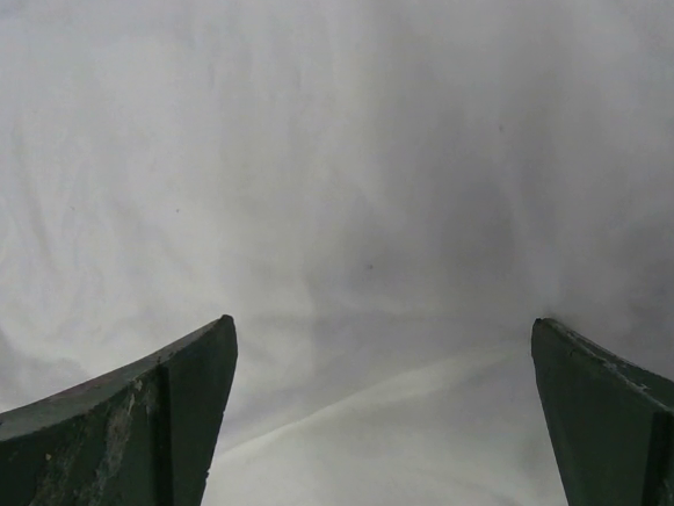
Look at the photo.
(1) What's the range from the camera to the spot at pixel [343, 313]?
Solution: approximately 18.1 cm
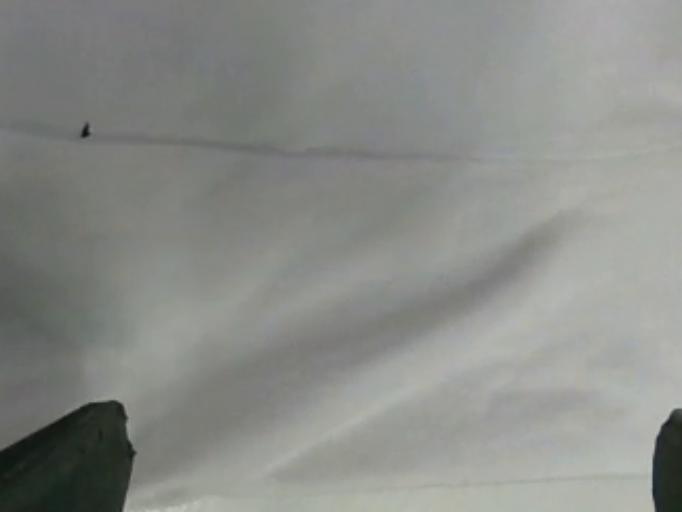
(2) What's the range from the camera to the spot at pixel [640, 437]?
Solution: approximately 23.8 cm
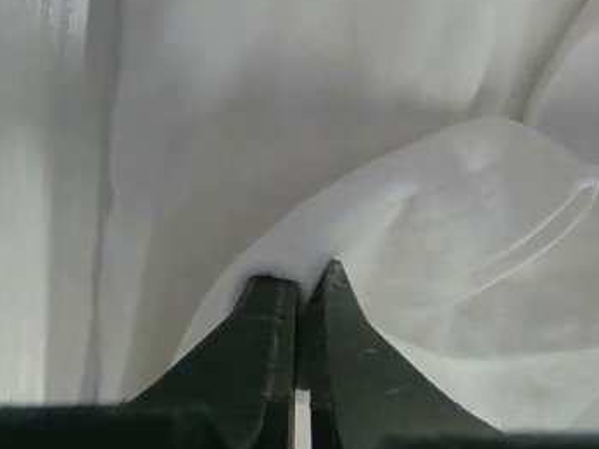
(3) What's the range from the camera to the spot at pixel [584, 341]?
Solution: approximately 20.7 cm
